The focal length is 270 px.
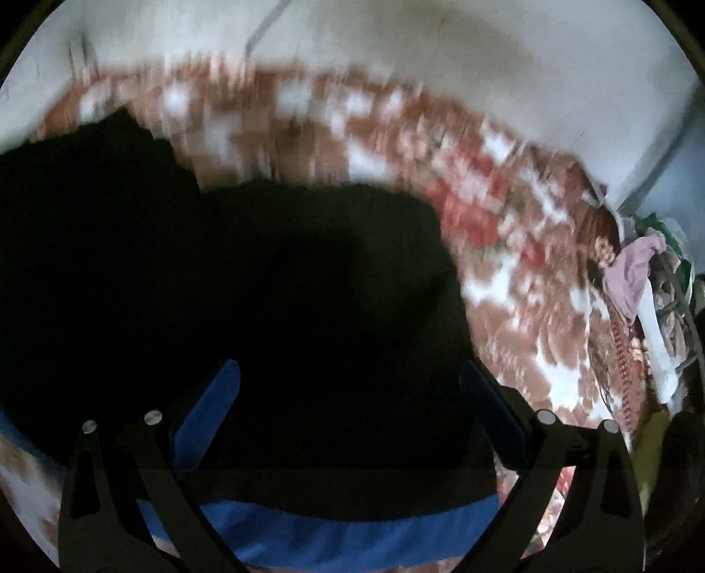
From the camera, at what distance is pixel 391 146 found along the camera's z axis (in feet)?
1.530

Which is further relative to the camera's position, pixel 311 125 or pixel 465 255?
pixel 311 125

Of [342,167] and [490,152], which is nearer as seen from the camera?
[342,167]

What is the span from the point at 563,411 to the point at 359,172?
47.0cm

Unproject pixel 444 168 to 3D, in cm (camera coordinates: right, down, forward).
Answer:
(18.2, -22.7, 47.6)

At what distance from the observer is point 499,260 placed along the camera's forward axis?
379 millimetres

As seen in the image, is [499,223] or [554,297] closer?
[554,297]

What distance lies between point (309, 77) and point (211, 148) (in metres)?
0.331

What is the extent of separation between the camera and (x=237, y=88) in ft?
1.412

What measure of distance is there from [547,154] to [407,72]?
476 mm

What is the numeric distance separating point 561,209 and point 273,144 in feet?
2.348

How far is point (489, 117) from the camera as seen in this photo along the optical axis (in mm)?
572

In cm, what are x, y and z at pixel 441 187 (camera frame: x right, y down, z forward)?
(15.9, -17.1, 44.2)

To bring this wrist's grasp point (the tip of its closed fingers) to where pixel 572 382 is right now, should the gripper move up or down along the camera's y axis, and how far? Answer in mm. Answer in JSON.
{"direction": "down", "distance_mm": 112}

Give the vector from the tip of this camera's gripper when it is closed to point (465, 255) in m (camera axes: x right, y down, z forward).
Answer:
(0.161, -0.077, 0.231)

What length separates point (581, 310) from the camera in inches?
15.38

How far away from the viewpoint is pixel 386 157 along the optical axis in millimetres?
447

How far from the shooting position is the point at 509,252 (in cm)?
40.0

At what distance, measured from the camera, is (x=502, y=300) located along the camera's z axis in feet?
1.092

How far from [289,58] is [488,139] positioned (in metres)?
0.557

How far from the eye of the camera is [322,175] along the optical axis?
36.3 cm

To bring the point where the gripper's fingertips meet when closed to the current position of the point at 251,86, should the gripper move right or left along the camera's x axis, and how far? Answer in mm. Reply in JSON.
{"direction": "left", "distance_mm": 220}

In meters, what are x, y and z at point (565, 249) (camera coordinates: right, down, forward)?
(0.504, -0.081, 0.486)

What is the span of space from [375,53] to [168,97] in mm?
506

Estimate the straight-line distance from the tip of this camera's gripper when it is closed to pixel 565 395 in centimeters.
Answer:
35.6
